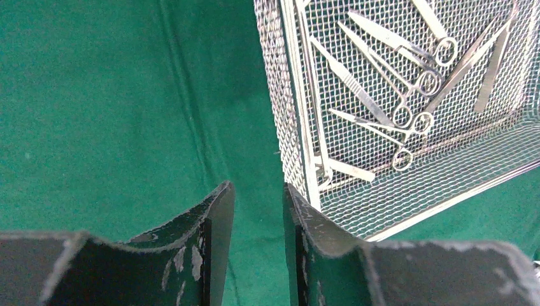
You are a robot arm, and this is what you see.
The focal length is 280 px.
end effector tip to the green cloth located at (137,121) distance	10.2 cm
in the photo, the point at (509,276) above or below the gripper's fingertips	below
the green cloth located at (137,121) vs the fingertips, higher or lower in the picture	higher
